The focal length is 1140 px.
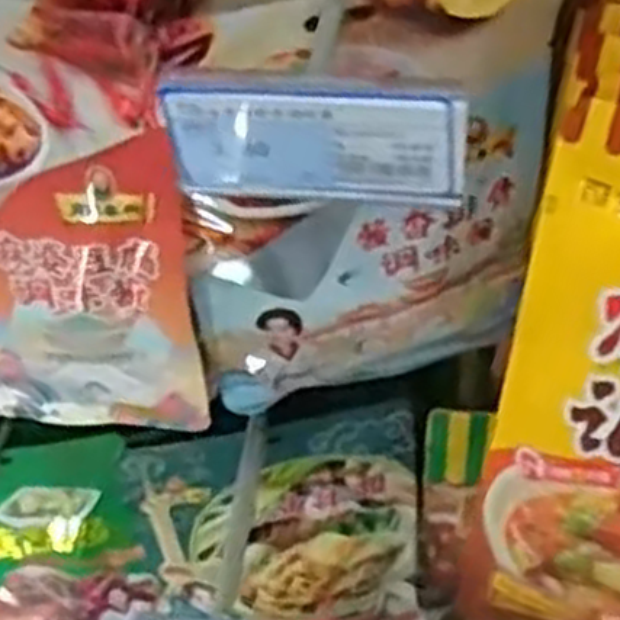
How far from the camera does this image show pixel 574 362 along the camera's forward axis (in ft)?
1.353

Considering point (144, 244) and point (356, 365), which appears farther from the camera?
point (356, 365)

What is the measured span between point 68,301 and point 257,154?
170 mm

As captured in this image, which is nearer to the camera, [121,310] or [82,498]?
[121,310]

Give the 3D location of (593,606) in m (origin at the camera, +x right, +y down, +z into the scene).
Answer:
(0.116, 0.121, 0.466)

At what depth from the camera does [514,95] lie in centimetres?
42.8

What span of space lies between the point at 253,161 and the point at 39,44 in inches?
4.36

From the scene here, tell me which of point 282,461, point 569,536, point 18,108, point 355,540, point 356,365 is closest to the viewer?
point 18,108

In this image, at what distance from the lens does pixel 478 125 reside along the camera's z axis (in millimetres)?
430

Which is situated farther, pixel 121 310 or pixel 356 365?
pixel 356 365

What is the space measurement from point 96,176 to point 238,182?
107 millimetres

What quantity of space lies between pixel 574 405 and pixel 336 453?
0.328m

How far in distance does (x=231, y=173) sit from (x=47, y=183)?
126 millimetres

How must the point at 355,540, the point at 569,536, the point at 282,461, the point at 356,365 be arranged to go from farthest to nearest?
the point at 355,540 > the point at 282,461 > the point at 356,365 > the point at 569,536

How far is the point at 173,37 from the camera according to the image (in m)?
0.384

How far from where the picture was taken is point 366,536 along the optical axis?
2.628ft

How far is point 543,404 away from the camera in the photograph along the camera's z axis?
0.430 meters

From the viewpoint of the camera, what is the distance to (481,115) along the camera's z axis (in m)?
0.428

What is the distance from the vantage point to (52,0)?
0.385m

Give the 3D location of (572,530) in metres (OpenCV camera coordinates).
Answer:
(0.104, 0.087, 0.452)

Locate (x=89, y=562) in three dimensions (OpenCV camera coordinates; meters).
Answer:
(-0.152, 0.174, 0.779)

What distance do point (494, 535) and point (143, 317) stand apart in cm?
17.3

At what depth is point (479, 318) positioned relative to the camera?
504mm
